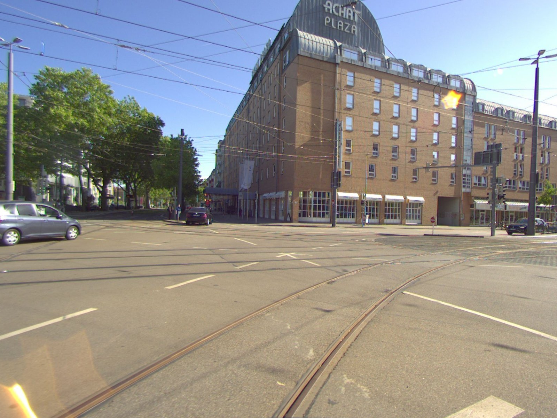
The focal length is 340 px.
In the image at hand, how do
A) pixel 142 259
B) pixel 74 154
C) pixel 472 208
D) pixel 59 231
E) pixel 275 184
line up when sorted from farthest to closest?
1. pixel 472 208
2. pixel 74 154
3. pixel 275 184
4. pixel 59 231
5. pixel 142 259

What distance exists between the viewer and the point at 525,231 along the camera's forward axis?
27586mm

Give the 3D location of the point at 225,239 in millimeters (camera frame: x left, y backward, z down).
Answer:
(2521, -16691, 1406)

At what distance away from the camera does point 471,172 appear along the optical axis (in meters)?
53.2

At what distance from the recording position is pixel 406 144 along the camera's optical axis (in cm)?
4779

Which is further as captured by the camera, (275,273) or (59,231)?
(59,231)

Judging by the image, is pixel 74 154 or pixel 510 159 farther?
pixel 510 159

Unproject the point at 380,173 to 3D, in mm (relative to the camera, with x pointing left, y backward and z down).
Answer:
(-13936, -46024, -4617)

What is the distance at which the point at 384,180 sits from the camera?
46.3m

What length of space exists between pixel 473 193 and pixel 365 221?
23.2m

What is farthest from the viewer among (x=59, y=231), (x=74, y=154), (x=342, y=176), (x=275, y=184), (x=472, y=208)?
(x=472, y=208)

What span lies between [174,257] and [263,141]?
153 ft

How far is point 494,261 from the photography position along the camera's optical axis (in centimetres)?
1145

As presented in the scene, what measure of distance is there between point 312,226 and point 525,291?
30188mm

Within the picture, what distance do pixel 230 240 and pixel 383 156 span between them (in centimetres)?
3516

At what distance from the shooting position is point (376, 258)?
37.6 ft

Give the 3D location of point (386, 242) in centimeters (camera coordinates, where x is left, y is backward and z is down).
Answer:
(-568, -1769, 166)

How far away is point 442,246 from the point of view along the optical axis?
16027 millimetres

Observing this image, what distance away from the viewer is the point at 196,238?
1678 centimetres

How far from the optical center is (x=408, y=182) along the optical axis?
48.0m

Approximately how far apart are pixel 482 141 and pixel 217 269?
2310 inches

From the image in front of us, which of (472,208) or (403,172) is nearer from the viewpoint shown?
(403,172)

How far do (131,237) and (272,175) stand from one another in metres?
34.8
